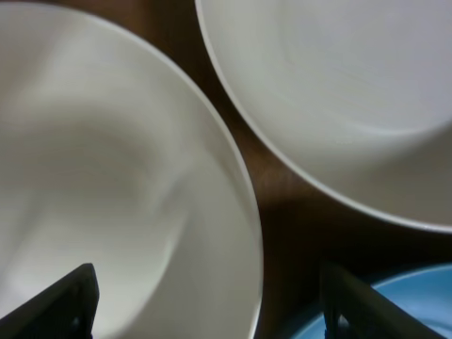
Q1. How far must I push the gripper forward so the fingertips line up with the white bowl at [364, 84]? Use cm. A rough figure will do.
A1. Projected onto the approach axis, the distance from the fingertips to the white bowl at [364, 84] comes to 9 centimetres.

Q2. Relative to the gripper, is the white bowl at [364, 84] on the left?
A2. no

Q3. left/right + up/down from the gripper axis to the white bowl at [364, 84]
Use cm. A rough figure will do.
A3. The sideways and vertical offset from the gripper's axis to the white bowl at [364, 84] is 9 centimetres to the right and 4 centimetres up.

